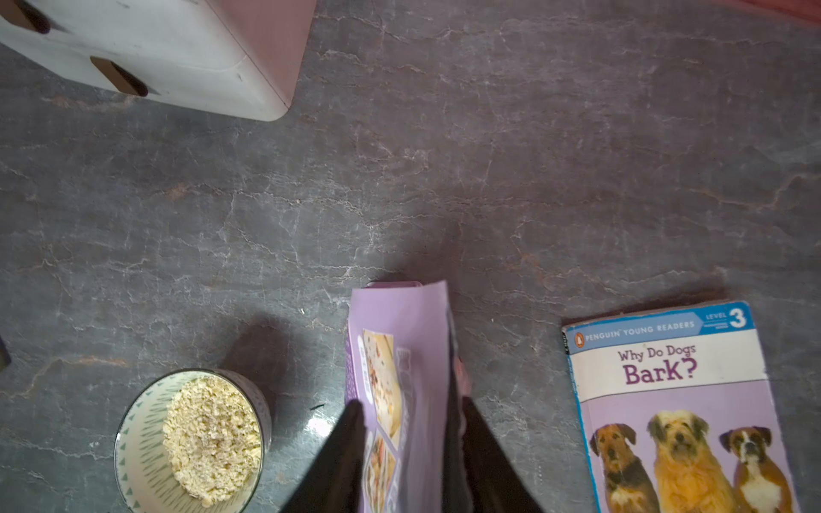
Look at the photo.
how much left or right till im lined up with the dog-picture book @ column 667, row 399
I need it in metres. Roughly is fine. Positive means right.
0.23
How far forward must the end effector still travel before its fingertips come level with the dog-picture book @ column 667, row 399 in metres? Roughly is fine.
0.11
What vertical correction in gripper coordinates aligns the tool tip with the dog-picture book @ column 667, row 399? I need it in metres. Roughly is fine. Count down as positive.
0.14
